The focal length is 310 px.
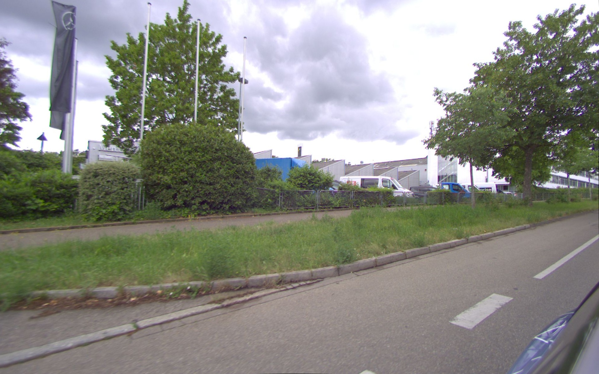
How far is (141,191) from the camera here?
11724 millimetres

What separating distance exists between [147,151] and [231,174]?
113 inches

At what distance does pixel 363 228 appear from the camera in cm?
728

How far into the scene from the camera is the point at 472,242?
26.9 ft

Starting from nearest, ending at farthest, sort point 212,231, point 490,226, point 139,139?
point 212,231
point 490,226
point 139,139

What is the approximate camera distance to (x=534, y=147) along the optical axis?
19.6 metres

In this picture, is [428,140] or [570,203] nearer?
[428,140]

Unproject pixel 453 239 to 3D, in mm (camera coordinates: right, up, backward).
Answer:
(4018, -1375, -7867)

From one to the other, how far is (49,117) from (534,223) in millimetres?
20965

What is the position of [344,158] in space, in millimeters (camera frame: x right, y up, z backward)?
(10297, 5152, -65356)

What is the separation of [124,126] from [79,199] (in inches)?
425

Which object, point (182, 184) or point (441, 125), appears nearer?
point (182, 184)

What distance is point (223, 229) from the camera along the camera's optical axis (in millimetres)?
7270

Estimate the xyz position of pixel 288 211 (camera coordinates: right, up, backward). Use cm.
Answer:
(-29, -115, -1304)

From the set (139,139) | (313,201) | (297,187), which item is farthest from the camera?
(313,201)

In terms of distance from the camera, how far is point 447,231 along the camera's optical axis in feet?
28.3

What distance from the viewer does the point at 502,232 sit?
9.87m

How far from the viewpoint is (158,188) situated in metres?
10.3

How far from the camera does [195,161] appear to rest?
1063 cm

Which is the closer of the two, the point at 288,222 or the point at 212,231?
the point at 212,231

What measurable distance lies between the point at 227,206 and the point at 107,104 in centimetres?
991

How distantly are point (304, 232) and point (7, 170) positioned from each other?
8.84 meters

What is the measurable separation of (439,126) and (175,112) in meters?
13.0
